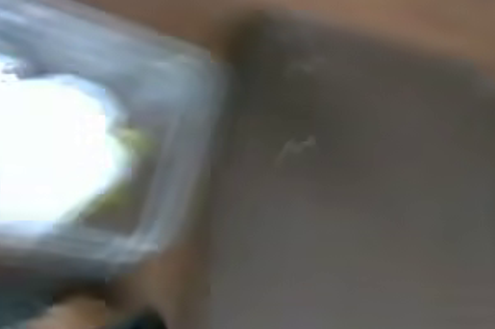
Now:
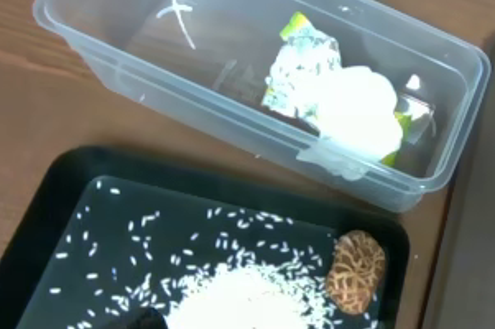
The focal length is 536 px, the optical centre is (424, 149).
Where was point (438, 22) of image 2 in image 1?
[159, 7]
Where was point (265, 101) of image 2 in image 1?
out of view
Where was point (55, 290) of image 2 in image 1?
out of view
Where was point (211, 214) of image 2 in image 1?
out of view
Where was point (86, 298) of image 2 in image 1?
out of view
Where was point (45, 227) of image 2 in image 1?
out of view
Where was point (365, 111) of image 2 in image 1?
[56, 142]
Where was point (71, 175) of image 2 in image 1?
out of view
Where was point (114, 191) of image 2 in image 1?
out of view
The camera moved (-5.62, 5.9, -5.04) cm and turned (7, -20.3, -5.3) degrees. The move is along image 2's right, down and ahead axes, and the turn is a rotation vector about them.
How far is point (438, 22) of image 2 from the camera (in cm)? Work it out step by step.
Match in image 1: (159, 7)
Lens distortion: small
Without the rotation = (159, 7) rotated by (-7, 20.3, 5.3) degrees = (380, 73)
Parallax in x = 380 - 438 = -58 px
Pixels from centre = 380 - 424 = -44 px
Depth = (focal length * move right - pixels from centre * move ahead) / parallax = (536 * (-5.62) - (-44) * (-5.04)) / (-58) = (-3012.32 - 221.76) / (-58) = -3234.08 / (-58) = 55.8 cm
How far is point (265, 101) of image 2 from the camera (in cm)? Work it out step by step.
Match in image 1: out of view, so can't triangulate
Depth by eye ≈ 46.6 cm
